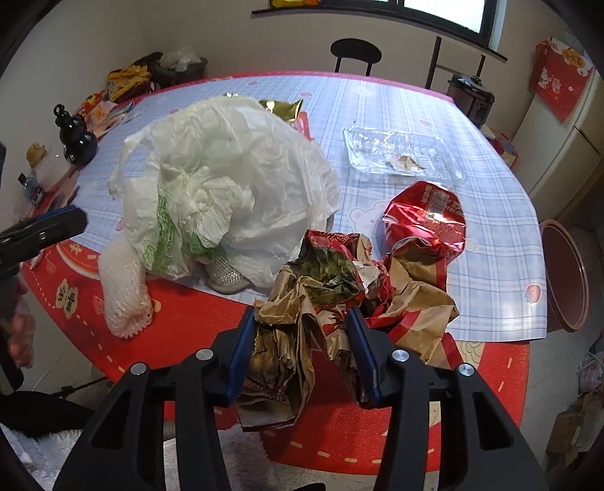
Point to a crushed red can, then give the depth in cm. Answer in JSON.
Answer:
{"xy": [427, 219], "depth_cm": 22.6}

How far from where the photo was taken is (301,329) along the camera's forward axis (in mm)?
95

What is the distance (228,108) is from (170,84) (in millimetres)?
1261

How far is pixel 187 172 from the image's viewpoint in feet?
0.55

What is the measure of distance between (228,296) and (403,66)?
152.1 cm

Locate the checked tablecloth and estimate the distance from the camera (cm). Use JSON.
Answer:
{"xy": [491, 234], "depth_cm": 24.1}

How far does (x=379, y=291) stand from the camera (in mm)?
126

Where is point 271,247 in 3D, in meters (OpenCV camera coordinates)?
(-0.028, -0.004, 0.222)

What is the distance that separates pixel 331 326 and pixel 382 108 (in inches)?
18.54

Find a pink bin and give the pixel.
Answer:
[566,276]

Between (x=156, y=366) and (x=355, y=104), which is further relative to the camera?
(x=355, y=104)

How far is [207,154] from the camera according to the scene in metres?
0.17

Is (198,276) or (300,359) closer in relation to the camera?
(300,359)

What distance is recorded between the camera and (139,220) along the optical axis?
0.19 m

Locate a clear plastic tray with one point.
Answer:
(400, 155)

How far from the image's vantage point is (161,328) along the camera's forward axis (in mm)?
219

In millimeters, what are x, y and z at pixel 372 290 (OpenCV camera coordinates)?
(40, 22, 125)

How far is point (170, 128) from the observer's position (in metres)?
0.17

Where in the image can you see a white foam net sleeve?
(125, 291)

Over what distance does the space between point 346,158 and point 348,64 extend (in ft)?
3.90

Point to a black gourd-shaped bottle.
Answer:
(76, 136)

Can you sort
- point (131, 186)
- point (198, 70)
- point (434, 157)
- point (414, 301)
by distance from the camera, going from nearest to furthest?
point (414, 301)
point (131, 186)
point (434, 157)
point (198, 70)

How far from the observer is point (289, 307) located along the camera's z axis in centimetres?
10.2
